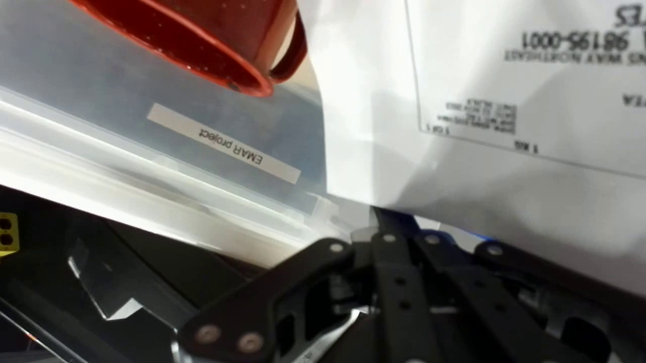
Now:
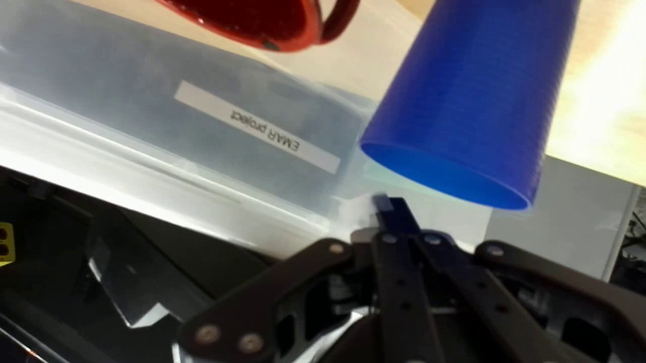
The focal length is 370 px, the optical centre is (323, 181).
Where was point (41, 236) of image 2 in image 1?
[44, 226]
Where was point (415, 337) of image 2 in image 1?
on the gripper
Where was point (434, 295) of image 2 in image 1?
on the gripper
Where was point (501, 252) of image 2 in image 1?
on the gripper
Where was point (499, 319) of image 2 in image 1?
on the gripper
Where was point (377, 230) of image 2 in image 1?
on the gripper
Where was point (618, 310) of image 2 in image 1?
on the gripper
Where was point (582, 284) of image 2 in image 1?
on the gripper
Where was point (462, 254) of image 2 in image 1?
on the gripper
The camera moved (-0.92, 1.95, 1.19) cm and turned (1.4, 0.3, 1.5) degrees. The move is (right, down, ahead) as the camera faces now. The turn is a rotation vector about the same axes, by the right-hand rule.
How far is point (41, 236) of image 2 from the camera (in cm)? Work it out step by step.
In image 1: (44, 226)
Lens distortion: small
With the camera's turn undone = (44, 226) rotated by (-1.4, -0.3, -1.5) degrees = (41, 243)
Shift in y = 243 - 236 = 7 px, too small to triangulate
Depth by eye ≈ 88.0 cm
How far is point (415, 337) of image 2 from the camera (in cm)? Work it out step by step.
In image 1: it moves with the camera, so can't triangulate
Depth by eye ≈ 7.5 cm
